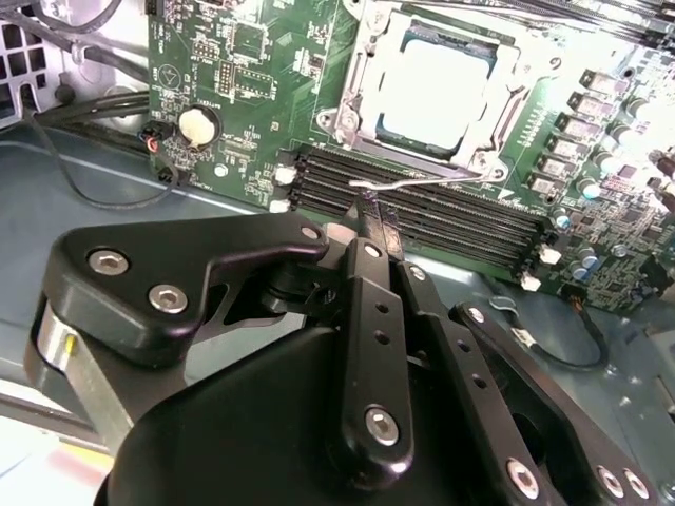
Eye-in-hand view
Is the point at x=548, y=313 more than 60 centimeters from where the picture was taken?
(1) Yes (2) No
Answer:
2
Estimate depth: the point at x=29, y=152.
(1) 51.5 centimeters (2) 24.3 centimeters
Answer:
2
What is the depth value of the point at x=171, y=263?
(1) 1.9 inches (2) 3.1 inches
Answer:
2
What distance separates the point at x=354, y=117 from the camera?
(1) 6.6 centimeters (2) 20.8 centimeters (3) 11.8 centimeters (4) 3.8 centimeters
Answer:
2
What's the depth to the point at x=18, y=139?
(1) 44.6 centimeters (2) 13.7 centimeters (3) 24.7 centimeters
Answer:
3
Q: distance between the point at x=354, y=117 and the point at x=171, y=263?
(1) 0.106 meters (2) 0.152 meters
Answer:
2
